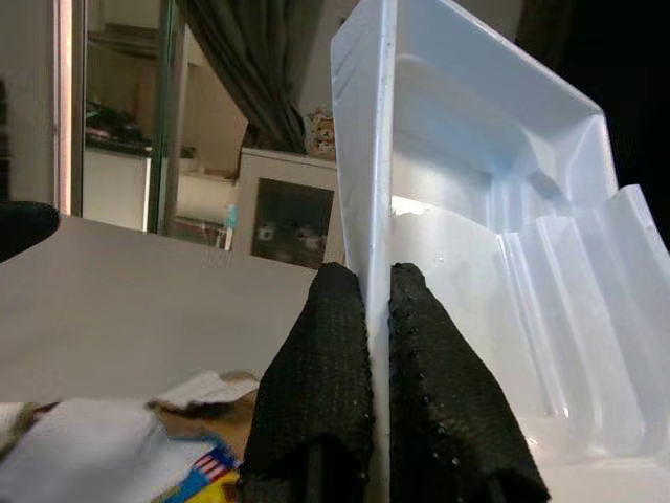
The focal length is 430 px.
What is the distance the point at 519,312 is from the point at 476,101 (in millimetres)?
84

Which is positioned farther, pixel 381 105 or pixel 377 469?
pixel 381 105

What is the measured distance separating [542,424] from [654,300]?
0.06m

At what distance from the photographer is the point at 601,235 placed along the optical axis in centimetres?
16.6

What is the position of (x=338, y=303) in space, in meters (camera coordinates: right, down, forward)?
(0.001, 0.009, 0.071)

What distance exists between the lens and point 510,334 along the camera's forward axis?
0.15 m

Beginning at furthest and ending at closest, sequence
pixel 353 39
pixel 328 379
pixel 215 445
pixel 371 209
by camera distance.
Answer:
pixel 215 445 > pixel 353 39 > pixel 371 209 > pixel 328 379

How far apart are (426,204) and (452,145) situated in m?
0.03

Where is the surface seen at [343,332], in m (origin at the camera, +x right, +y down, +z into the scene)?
(0.001, 0.013, 0.065)

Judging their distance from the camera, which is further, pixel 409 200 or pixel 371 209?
pixel 409 200

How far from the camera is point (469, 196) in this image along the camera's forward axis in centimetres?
17.3

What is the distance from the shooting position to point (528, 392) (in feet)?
0.47

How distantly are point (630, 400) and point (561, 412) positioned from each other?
0.90 inches

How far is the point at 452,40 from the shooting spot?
149mm

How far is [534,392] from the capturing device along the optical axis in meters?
0.14

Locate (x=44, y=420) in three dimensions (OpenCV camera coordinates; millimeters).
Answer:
(-176, 105, 255)

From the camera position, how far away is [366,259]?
8.3 cm

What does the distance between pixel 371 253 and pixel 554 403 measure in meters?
0.10

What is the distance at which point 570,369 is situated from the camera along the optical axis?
5.80 inches

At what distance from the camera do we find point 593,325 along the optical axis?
0.15 m

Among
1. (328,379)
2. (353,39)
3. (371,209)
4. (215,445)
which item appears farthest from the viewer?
(215,445)

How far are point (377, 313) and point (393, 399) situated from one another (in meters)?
0.02
